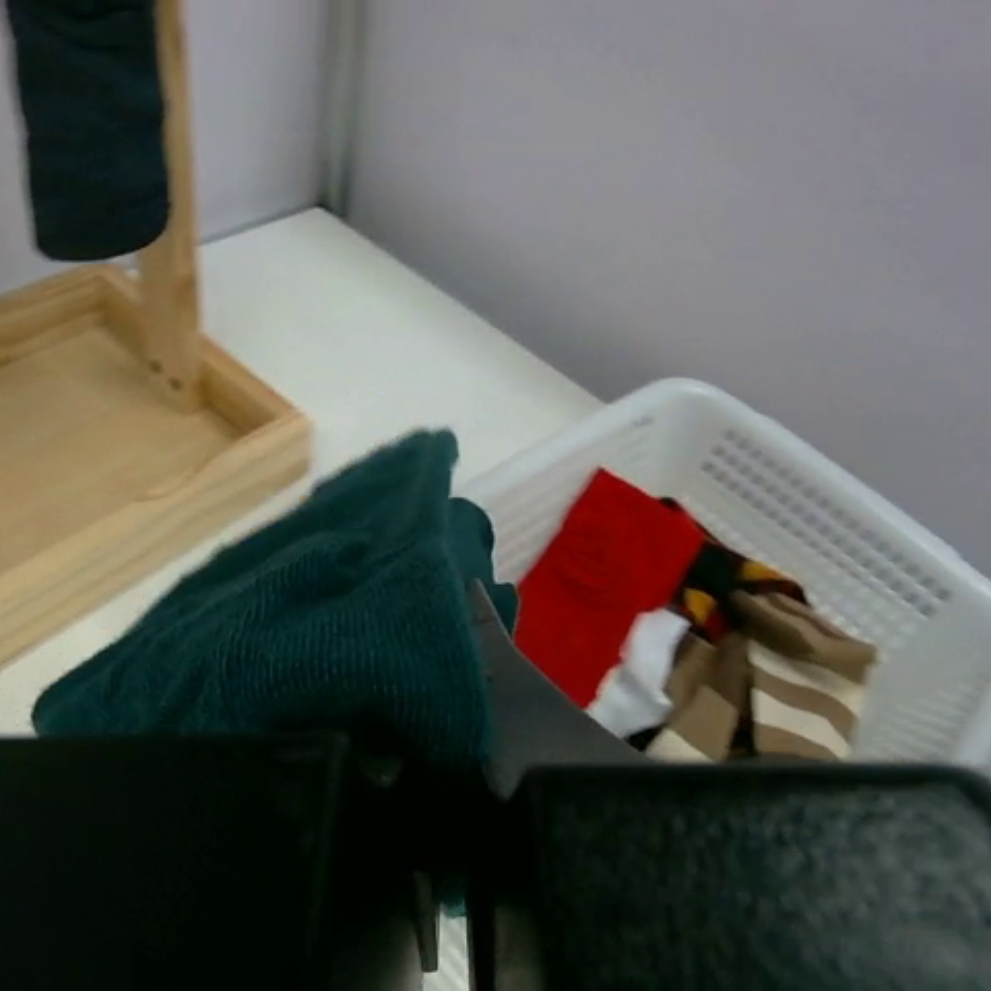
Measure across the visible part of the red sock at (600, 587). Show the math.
True size ≈ 6.4 cm
Endpoints: (546, 552), (638, 612)
Size in pixels = sqrt((638 - 546)^2 + (612 - 552)^2) = 110 px
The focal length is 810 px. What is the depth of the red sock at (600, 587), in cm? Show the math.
Depth = focal length * true size / size in pixels = 810 * 6.4 / 110 = 47.1 cm
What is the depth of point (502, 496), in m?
0.448
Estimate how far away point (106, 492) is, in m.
0.522
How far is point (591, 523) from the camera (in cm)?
48.9
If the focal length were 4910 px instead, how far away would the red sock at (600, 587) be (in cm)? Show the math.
Depth = focal length * true size / size in pixels = 4910 * 6.4 / 110 = 285.7 cm
